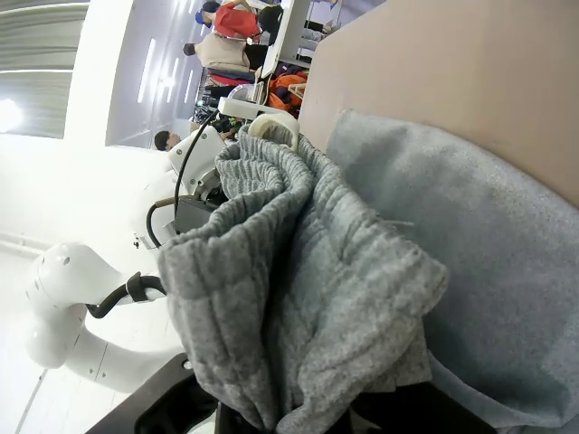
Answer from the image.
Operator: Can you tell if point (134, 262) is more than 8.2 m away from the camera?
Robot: no
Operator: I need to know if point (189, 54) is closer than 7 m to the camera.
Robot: yes
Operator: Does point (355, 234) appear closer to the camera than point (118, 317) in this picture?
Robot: yes
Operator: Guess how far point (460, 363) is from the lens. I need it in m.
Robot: 0.16 m
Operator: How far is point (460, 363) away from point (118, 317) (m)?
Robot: 3.97 m
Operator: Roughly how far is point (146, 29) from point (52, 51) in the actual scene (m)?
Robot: 1.39 m
